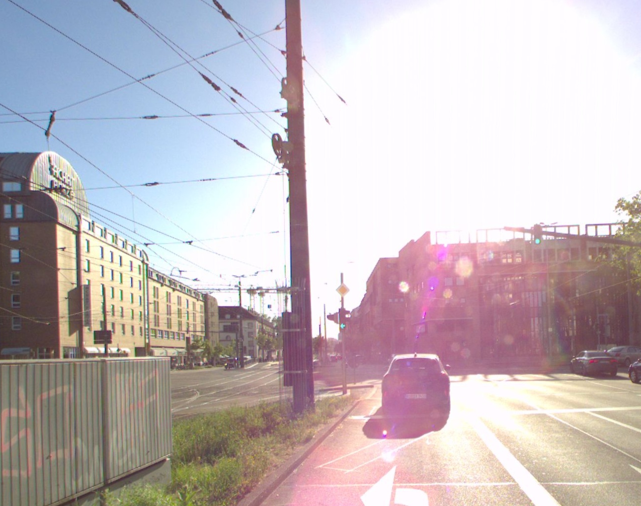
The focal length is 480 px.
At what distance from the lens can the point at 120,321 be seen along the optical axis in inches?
3354

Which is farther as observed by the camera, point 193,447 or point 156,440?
point 193,447

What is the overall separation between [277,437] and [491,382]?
51.6 ft

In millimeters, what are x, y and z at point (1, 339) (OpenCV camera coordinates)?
(-38219, 11285, 66873)

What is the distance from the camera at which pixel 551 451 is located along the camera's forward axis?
6.06 metres

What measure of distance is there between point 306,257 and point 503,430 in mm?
5850

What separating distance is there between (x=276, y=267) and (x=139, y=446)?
18.9 m

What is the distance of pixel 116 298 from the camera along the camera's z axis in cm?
8441

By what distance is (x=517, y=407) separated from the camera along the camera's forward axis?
1123 centimetres

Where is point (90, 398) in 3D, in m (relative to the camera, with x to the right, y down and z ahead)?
(-1.86, 1.22, 4.27)

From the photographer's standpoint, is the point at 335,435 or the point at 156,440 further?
the point at 335,435

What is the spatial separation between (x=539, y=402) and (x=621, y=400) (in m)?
2.35

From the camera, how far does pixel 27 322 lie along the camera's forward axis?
66815mm

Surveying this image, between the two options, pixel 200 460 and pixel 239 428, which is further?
pixel 239 428

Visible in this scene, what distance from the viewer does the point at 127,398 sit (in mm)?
4743

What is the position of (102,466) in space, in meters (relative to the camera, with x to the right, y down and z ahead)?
(-1.81, 1.80, 4.24)

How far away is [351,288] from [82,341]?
63416 mm

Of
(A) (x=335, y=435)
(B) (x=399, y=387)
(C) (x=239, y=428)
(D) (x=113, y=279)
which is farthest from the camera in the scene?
(D) (x=113, y=279)

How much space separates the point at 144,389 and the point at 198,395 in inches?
739

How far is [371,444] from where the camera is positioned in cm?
741

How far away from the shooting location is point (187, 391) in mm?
25983

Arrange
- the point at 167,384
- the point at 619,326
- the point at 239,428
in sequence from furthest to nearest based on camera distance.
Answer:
the point at 619,326 > the point at 239,428 > the point at 167,384

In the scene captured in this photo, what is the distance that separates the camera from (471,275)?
237 feet
